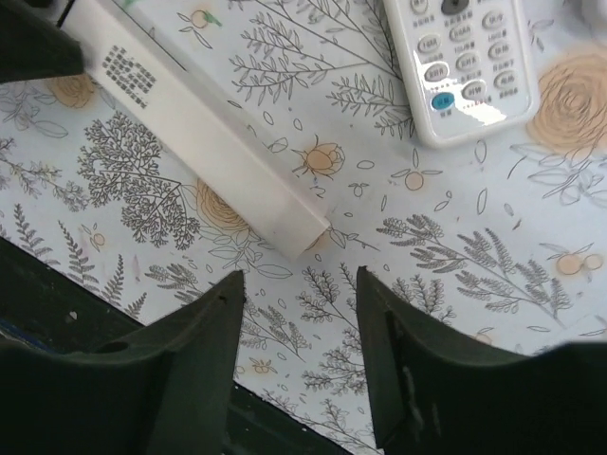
(1) Work out how far the surface at (350, 64) is from the camera's viewpoint.
Solution: 175 millimeters
(2) What's the as-the-crow-flies distance from the surface at (168, 87) to the surface at (350, 64)?
Solution: 85 millimeters
(3) Find the distance between the surface at (329, 139) and the camera.
Solution: 187 millimeters
(4) What's the camera depth reading for the surface at (195, 229)?
Solution: 214 millimeters
(5) How far is the surface at (560, 221) from where the picture was taken?
Solution: 181 millimeters
